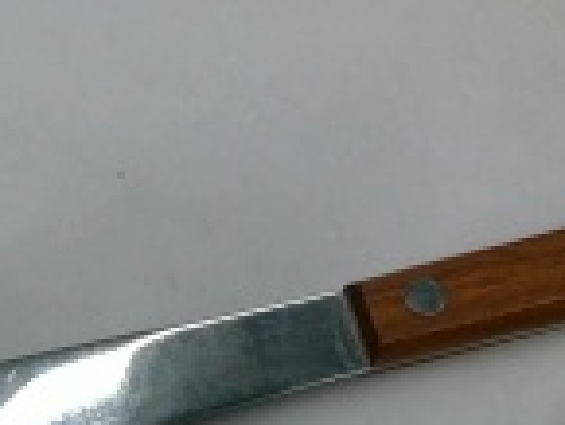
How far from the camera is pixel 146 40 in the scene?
0.158 meters

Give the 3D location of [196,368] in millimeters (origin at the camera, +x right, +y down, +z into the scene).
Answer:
(-12, 22, 118)

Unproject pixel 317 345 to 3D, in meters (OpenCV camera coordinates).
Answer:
(0.005, 0.019, 0.119)

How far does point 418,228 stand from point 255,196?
2.7 centimetres

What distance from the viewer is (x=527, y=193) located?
0.141 metres

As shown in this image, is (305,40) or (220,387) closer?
(220,387)

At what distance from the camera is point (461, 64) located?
6.22 inches

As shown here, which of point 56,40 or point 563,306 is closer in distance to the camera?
point 563,306

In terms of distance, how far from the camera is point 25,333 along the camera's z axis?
0.124 metres

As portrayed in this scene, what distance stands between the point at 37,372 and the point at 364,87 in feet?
0.247

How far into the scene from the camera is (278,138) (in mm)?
146

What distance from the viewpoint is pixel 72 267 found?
0.427ft

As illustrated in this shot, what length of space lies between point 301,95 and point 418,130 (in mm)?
22

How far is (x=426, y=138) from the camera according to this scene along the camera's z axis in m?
0.147

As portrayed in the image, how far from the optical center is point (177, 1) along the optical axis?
0.164 meters

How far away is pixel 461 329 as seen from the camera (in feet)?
0.386

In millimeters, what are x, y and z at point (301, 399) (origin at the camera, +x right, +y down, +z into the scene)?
(3, 26, 119)

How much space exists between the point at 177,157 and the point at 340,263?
3.4cm

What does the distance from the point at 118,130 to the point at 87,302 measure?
0.033 metres

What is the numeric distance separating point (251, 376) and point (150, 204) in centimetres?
3.6

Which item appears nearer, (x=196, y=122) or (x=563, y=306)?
(x=563, y=306)
